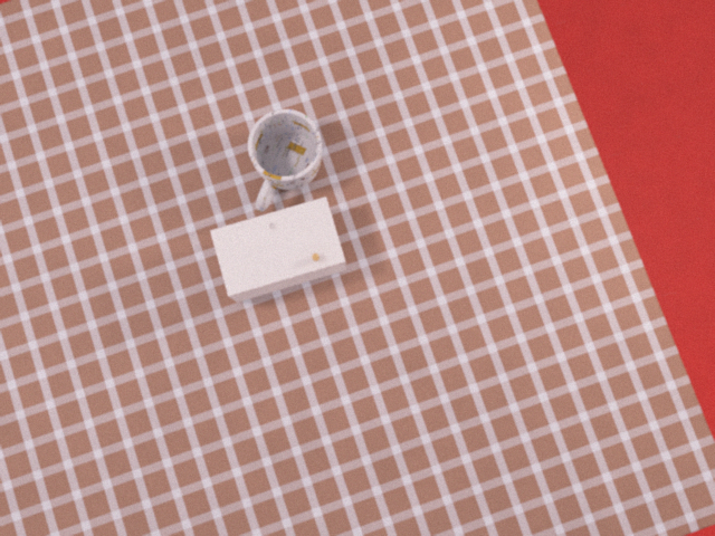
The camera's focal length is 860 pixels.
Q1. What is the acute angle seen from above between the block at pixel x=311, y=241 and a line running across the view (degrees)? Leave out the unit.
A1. 17

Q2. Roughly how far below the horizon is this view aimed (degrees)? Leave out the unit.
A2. 82

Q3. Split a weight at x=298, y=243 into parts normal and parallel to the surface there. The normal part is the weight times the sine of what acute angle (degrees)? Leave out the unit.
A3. 90

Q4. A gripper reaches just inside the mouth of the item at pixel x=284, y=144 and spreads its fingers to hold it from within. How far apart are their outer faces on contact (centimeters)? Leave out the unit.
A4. 7.7

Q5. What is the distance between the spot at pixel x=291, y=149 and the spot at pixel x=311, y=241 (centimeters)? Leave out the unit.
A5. 14.6

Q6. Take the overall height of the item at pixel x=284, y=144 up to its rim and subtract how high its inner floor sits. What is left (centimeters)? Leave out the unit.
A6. 6.4

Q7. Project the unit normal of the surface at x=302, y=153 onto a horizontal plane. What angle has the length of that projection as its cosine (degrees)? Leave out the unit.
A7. 90

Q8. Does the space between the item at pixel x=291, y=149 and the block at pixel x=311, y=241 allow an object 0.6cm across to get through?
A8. Yes.

